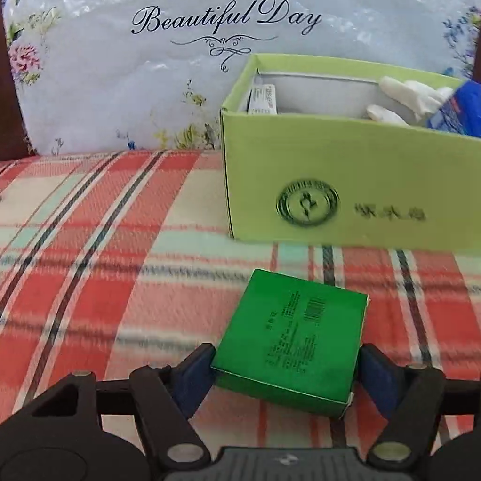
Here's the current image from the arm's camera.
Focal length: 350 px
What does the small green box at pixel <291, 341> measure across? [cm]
5.5 centimetres.

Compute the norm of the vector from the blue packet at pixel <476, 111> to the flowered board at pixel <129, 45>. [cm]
30.0 centimetres.

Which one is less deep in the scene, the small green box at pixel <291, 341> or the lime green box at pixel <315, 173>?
The small green box.

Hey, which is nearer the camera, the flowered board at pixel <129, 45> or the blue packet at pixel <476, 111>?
The blue packet.

